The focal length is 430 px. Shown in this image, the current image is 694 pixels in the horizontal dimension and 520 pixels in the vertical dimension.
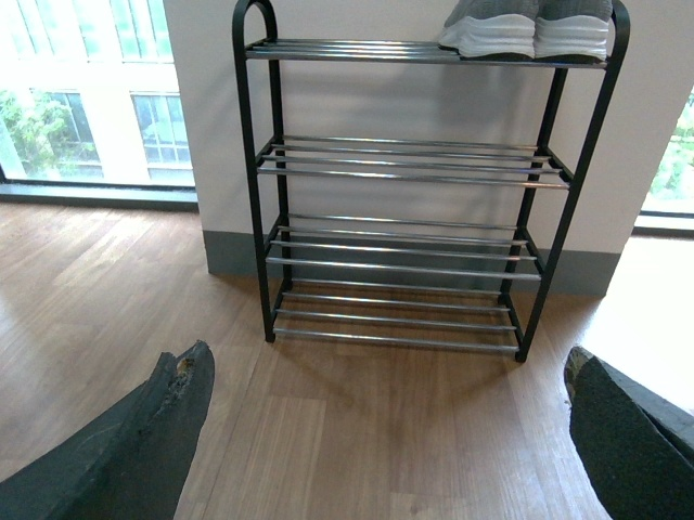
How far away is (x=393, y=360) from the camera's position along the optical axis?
813mm

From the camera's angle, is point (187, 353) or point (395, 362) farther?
point (395, 362)

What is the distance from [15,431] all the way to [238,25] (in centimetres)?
68.7

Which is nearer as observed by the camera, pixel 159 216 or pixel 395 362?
pixel 395 362

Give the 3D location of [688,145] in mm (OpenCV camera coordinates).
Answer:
(969, -342, 1218)

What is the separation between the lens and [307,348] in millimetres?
837

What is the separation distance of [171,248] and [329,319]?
54.0 cm

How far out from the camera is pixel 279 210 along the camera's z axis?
99.9 cm

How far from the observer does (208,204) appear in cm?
101.4

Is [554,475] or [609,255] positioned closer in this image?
[554,475]

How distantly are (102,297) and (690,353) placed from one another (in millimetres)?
1234

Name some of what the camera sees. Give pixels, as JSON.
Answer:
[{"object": "wall", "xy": [206, 119]}, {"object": "shoe rack", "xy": [411, 170]}]

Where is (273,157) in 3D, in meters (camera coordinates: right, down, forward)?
(-0.118, -0.177, 0.705)

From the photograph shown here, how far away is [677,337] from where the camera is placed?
2.871ft

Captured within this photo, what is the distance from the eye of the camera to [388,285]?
3.262ft

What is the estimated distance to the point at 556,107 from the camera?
0.752 m

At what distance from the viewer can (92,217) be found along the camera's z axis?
1.349 metres

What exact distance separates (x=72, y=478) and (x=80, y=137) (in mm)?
1727
